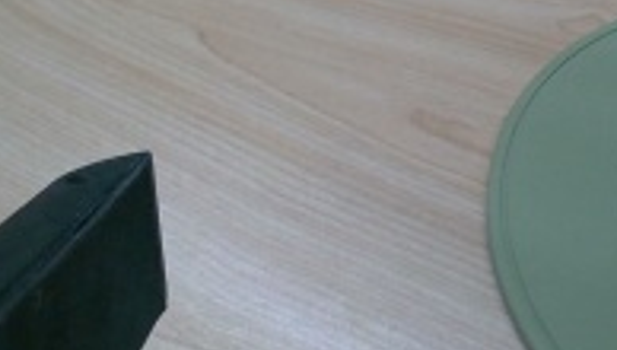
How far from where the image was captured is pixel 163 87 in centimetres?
25.0

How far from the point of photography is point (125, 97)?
25.2 centimetres

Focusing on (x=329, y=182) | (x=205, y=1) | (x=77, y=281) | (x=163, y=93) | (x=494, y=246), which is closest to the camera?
(x=77, y=281)

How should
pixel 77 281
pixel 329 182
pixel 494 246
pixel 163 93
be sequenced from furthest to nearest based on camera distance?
pixel 163 93
pixel 329 182
pixel 494 246
pixel 77 281

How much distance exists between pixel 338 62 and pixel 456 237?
0.079m

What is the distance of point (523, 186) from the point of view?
191mm

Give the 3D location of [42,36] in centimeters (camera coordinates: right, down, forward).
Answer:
(-10.2, -5.4, 27.9)

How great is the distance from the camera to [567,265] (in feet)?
0.576

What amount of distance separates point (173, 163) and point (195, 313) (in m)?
0.053

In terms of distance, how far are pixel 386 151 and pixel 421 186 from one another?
0.057 feet

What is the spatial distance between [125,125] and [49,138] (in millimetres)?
27

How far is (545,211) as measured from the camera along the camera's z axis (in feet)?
0.609

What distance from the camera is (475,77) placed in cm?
22.3

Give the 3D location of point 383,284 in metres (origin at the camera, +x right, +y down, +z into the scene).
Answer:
(0.021, 0.030, 0.192)

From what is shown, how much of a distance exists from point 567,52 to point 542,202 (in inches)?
2.22

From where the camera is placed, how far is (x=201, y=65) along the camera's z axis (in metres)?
0.252

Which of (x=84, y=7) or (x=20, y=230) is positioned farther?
(x=84, y=7)

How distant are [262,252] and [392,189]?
4.3 centimetres

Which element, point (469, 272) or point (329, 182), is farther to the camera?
point (329, 182)

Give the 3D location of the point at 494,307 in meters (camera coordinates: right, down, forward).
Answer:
(0.050, 0.035, 0.181)

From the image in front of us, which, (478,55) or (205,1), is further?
(205,1)

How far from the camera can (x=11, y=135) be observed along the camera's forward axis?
25.3 cm

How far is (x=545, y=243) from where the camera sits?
180 mm
